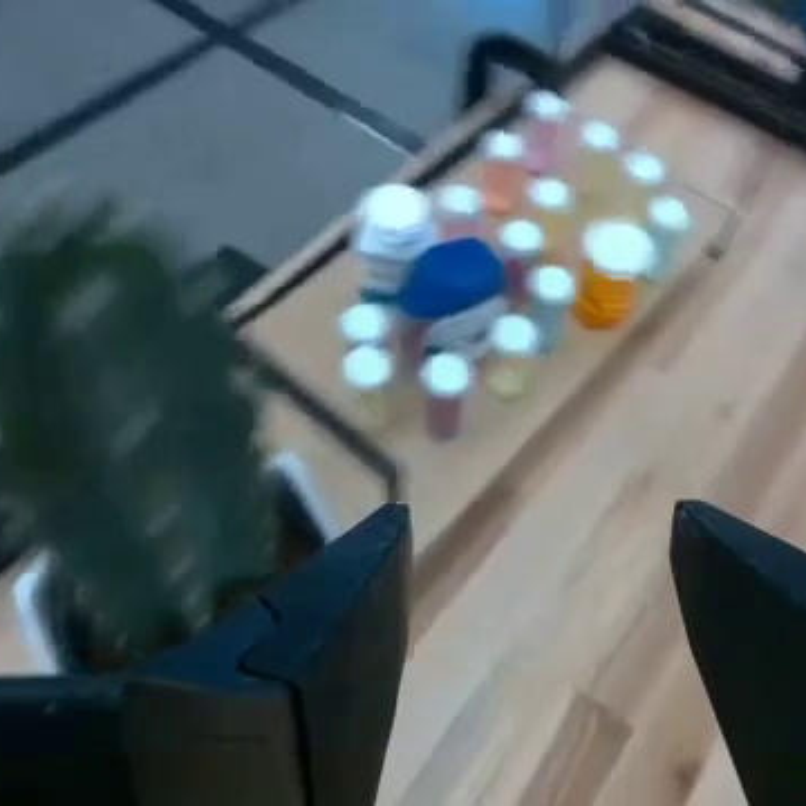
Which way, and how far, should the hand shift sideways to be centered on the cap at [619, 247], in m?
0.082 m right to line up with the cap at [619, 247].
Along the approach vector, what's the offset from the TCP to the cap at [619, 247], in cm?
38.2 cm or so.
